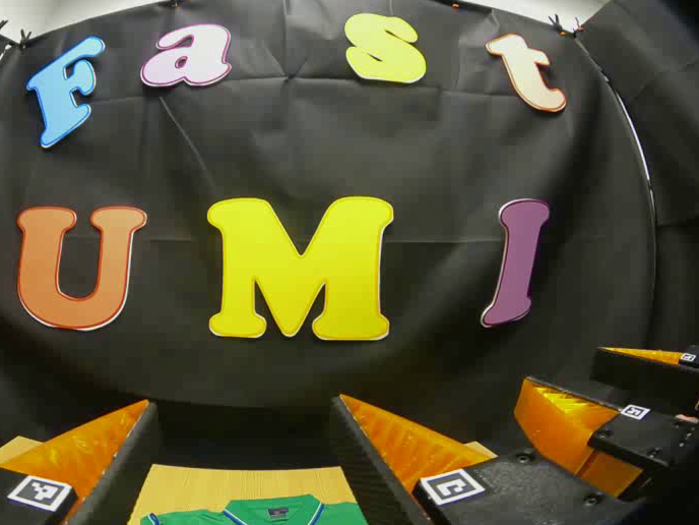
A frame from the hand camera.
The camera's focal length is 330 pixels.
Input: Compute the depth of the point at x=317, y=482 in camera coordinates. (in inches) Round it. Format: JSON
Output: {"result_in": 20}
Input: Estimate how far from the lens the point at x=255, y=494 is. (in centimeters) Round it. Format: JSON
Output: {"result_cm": 44}
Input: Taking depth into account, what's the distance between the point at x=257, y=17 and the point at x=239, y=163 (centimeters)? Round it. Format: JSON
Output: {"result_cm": 46}
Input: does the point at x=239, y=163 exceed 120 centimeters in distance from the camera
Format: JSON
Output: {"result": false}
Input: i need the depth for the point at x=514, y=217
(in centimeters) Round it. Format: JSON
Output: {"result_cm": 67}
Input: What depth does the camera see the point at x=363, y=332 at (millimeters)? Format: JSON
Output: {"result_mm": 601}
